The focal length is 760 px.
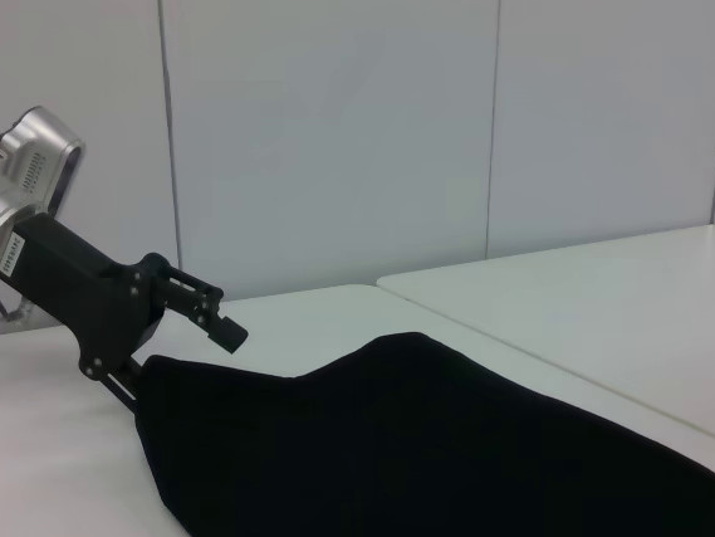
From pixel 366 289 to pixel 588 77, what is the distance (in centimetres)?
41.8

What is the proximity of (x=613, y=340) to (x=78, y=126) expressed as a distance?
0.523m

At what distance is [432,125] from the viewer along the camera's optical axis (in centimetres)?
89.7

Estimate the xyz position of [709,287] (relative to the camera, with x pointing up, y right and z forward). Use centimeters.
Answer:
(-2.1, 38.0, 83.4)

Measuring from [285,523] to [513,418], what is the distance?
18.5 cm

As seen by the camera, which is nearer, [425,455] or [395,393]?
[425,455]

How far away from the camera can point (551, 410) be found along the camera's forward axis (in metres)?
0.519

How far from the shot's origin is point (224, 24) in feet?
2.476

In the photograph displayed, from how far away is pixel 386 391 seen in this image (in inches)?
21.16

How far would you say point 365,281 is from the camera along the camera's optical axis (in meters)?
0.902

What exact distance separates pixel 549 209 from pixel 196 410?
0.648 m

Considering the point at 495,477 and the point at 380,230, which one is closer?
the point at 495,477

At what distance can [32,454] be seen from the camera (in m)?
0.475

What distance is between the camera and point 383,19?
834 mm

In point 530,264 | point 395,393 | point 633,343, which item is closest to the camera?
point 395,393

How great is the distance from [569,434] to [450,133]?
19.75 inches

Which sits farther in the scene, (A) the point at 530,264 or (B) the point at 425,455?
(A) the point at 530,264

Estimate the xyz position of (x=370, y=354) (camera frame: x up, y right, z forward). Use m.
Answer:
(-0.067, 0.010, 0.591)

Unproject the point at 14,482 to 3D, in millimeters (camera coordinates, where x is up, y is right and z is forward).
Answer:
(-124, -199, 442)

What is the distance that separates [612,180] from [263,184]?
1.664ft

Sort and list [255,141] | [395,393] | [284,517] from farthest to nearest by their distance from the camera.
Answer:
[255,141], [395,393], [284,517]

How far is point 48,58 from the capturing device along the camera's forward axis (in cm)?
68.8

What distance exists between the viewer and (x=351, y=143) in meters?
0.852
